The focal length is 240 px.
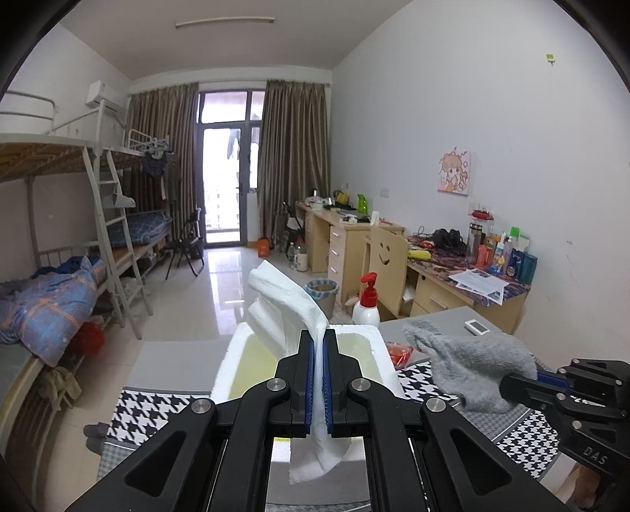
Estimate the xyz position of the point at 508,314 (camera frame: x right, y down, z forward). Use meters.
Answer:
(0.933, 0.196, 0.902)

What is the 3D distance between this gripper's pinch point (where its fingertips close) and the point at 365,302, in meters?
0.254

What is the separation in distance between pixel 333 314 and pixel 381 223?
0.918m

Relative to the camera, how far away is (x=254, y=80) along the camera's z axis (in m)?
2.832

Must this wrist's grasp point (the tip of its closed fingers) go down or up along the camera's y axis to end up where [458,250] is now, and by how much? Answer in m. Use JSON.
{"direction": "up", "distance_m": 0.175}

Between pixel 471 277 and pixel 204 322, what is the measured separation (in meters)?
1.858

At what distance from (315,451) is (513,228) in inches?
55.74

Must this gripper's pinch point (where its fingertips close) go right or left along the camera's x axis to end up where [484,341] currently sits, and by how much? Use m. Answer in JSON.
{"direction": "right", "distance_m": 0.113}

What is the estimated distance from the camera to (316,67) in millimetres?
2926

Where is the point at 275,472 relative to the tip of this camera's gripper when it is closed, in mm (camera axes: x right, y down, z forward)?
(-32, 118, 9)

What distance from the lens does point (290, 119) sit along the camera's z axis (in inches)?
125.34

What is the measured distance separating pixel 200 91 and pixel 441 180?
12.122 feet

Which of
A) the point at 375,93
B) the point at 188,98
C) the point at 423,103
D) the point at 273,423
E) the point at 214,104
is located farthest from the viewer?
the point at 214,104

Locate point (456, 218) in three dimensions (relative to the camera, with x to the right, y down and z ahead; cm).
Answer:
(94.0, -37.9, 141.8)

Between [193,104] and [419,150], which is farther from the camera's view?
[193,104]

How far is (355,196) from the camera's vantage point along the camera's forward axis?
286.8cm

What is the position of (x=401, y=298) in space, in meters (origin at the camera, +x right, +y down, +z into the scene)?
(0.434, 0.125, 1.190)

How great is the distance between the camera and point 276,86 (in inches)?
114.01

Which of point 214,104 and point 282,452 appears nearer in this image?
point 282,452

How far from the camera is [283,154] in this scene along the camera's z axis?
333.6 cm

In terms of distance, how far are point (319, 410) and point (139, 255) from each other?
2.752m

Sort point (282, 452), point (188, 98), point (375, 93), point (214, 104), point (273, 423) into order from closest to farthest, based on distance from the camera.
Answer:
point (273, 423), point (282, 452), point (375, 93), point (188, 98), point (214, 104)

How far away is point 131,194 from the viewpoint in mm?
2822

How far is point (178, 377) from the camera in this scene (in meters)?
0.374

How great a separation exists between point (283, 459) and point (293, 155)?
150.70 inches

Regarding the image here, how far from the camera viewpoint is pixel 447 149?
1370 mm

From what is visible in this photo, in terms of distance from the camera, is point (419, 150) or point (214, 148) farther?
point (214, 148)
